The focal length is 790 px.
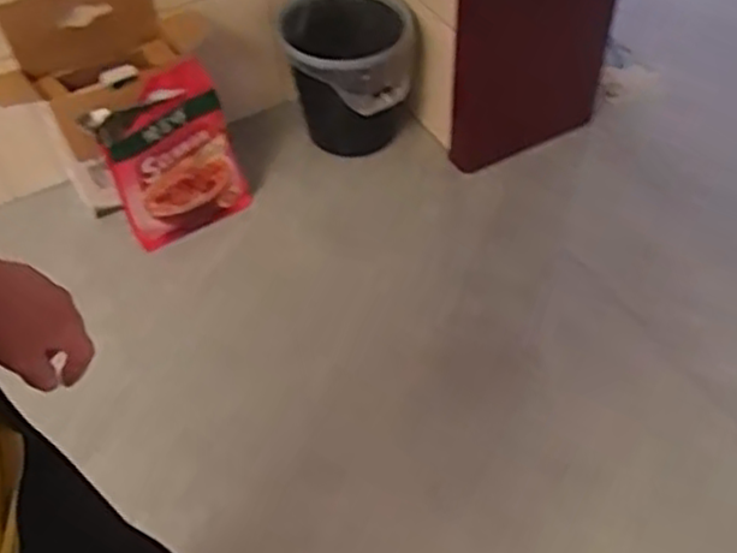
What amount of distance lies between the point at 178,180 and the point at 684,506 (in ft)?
3.33

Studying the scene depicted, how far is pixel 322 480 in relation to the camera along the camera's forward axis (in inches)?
48.73

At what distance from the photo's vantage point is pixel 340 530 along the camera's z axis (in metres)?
1.16

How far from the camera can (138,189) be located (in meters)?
1.47

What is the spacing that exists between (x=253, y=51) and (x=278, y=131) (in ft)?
0.54

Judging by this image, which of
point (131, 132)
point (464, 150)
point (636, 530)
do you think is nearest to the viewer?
point (636, 530)

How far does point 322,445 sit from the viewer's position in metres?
1.29

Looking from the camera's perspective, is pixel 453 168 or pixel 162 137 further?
pixel 453 168

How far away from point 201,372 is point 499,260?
588mm

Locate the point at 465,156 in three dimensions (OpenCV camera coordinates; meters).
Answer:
(0.208, -0.254, 1.687)

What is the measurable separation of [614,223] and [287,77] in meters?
0.73

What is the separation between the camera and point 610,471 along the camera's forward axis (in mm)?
1211

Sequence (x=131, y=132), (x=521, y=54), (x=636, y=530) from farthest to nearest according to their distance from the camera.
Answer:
(x=521, y=54) > (x=131, y=132) > (x=636, y=530)

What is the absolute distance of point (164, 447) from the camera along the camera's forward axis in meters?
1.28

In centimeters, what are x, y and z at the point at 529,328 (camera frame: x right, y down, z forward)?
(28.7, 9.3, 139.4)

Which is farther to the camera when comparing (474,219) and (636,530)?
(474,219)

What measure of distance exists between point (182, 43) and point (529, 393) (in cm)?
99.5

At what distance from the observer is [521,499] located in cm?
118.0

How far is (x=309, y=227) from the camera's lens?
162.1 centimetres

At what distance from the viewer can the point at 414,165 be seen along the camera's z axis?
166.4 cm

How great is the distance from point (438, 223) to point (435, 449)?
52.8cm

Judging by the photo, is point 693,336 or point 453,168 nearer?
point 693,336

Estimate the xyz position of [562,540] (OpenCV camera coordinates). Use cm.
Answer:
(28.3, 38.7, 113.0)
